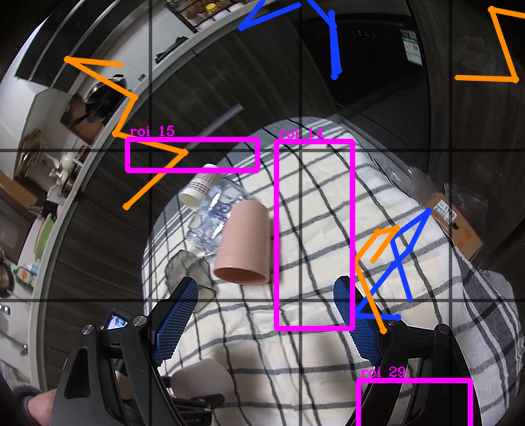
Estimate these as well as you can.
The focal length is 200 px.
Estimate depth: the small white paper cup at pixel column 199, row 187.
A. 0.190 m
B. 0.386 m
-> B.
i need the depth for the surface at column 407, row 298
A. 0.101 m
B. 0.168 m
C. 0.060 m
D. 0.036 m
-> B.
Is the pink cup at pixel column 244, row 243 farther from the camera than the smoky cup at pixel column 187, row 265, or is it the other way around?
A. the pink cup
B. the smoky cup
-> B.
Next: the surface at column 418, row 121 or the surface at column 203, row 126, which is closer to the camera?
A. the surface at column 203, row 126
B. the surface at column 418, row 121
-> B.
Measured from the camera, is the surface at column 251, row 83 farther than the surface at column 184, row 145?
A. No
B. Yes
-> A.
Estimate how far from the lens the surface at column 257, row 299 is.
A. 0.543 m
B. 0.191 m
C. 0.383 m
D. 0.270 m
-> D.
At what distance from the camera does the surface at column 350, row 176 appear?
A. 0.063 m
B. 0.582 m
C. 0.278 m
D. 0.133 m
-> C.
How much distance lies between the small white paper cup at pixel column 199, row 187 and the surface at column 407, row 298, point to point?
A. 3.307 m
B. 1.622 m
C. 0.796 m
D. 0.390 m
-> D.
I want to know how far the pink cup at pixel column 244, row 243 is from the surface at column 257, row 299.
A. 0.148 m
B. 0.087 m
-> B.
